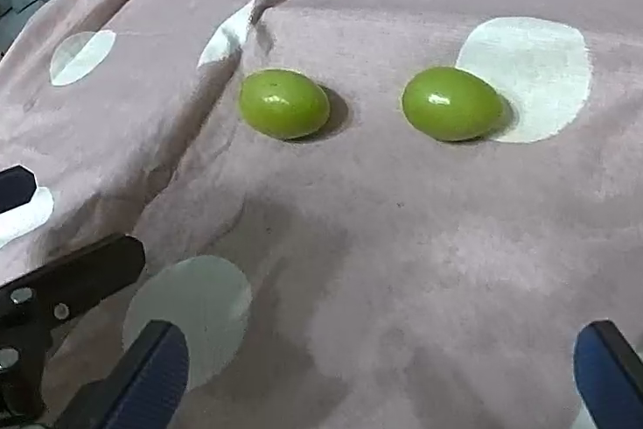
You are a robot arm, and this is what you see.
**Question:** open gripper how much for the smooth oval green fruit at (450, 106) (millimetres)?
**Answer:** 45 millimetres

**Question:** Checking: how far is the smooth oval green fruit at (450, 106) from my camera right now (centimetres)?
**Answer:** 23 centimetres

